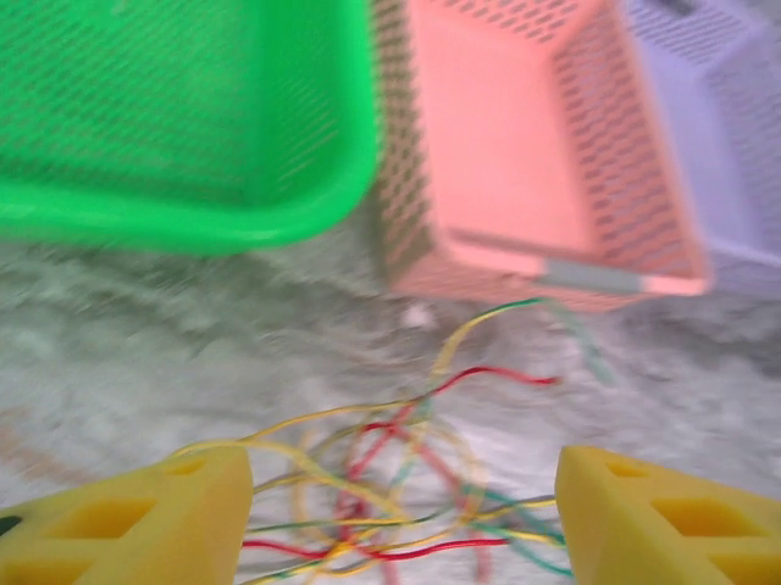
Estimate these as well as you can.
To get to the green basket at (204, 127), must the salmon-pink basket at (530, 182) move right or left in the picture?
left
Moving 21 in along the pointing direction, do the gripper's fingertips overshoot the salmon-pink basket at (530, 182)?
Yes.
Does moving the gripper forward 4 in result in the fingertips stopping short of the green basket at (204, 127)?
Yes.
